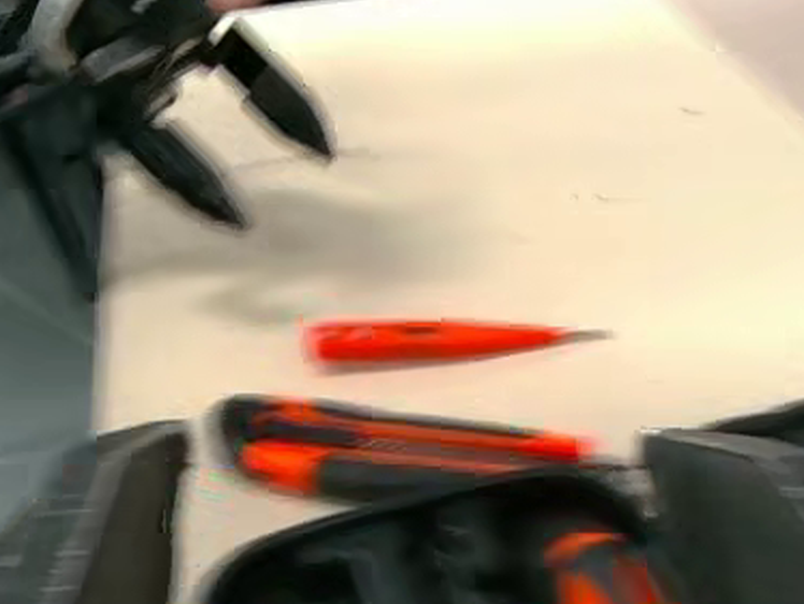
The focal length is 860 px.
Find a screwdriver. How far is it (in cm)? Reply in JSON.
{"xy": [364, 342], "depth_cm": 34.4}
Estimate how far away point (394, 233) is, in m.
0.415
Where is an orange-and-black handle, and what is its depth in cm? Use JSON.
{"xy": [250, 418], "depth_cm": 31.1}
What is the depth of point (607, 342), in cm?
34.6
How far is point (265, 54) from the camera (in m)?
0.386
